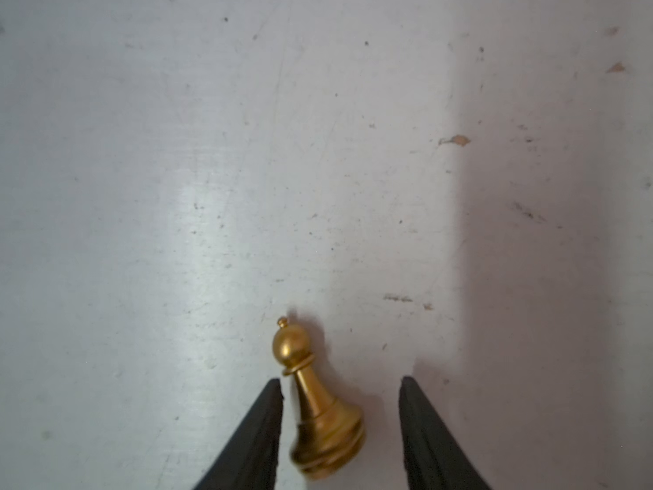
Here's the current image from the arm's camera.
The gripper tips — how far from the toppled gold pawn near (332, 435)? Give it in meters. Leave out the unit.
0.012
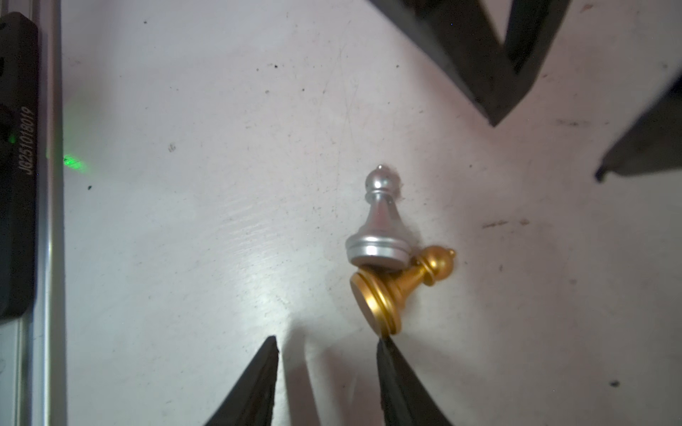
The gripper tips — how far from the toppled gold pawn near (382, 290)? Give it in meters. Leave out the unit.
0.031
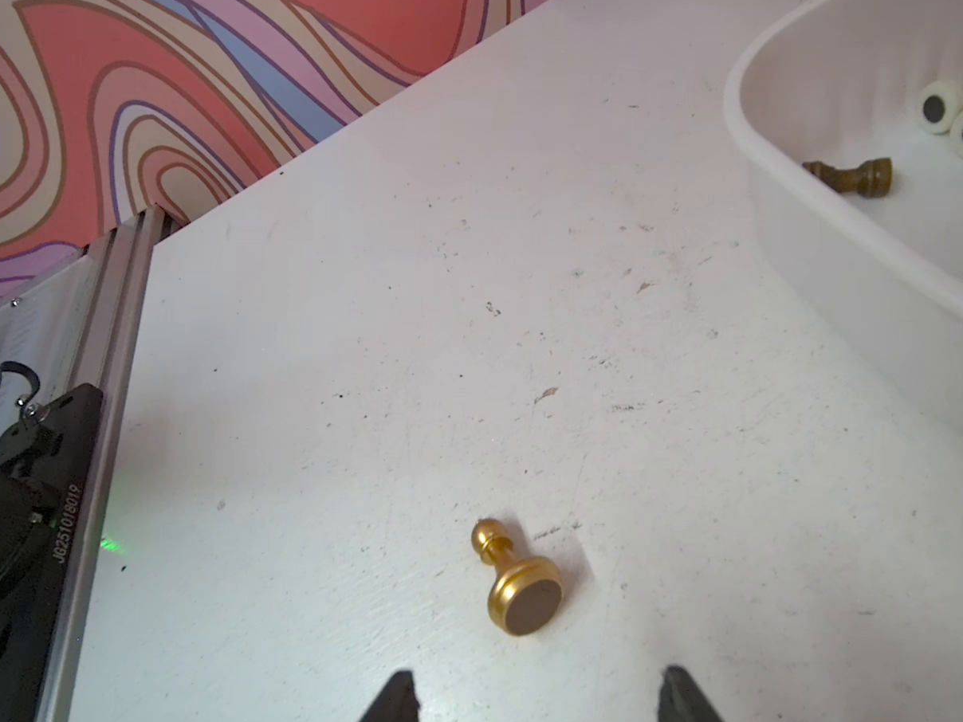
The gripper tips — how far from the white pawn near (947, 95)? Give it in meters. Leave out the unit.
0.272
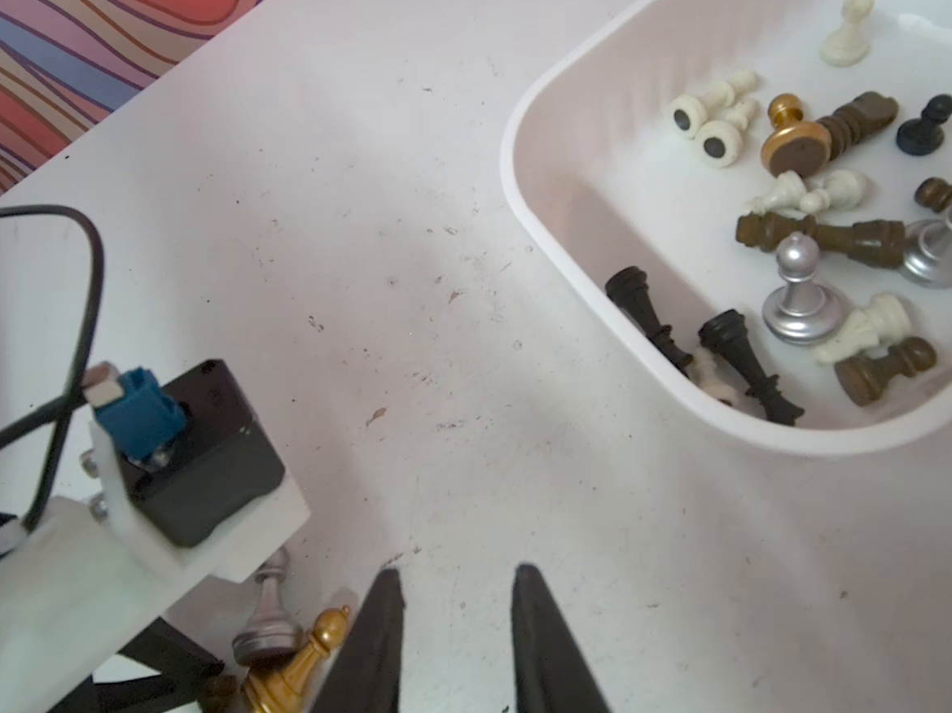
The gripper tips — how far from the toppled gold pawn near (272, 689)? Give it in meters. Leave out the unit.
0.157
